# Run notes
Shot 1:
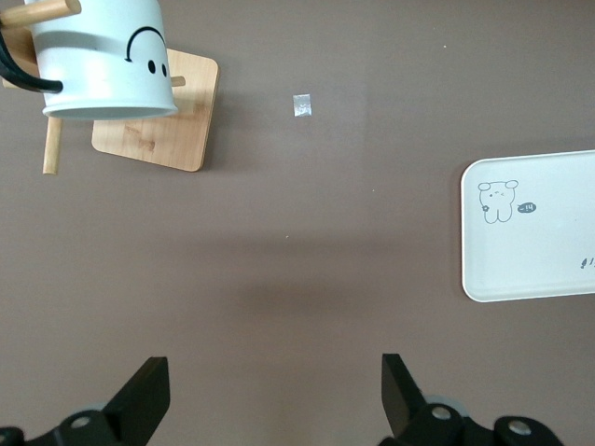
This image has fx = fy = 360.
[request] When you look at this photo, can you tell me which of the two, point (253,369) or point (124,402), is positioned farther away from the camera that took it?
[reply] Point (253,369)
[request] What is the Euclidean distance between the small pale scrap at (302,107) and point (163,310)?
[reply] About 14.9 inches
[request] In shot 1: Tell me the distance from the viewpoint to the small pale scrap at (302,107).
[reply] About 20.5 inches
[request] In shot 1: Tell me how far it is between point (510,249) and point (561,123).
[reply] About 7.7 inches
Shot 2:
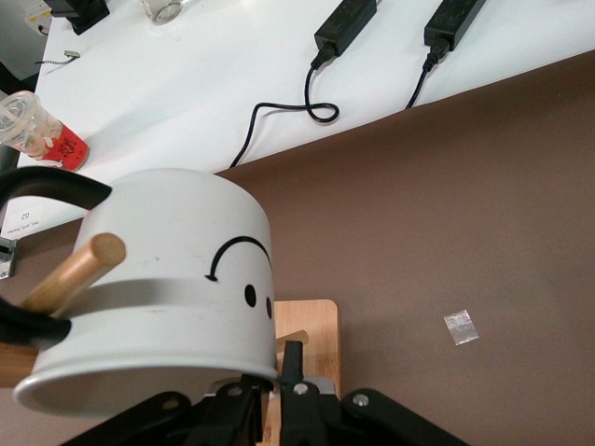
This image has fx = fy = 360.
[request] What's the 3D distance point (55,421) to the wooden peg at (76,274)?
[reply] About 19.3 inches
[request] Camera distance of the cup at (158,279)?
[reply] About 4.8 inches
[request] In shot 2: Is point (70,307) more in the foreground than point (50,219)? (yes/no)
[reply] Yes
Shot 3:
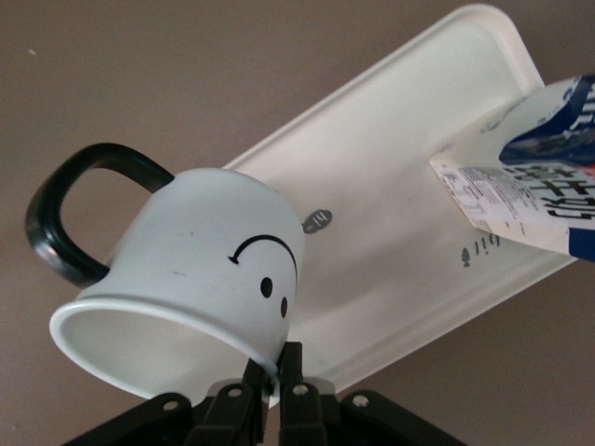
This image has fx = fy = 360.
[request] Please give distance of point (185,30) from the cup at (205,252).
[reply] About 9.2 inches
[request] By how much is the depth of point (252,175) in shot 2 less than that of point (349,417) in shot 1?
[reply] 3.1 inches
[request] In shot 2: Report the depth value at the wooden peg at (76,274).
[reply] About 4.1 inches
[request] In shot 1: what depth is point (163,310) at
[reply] About 22.4 inches
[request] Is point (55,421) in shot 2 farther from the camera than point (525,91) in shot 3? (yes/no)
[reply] Yes
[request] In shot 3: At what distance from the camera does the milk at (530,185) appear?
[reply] About 7.6 inches
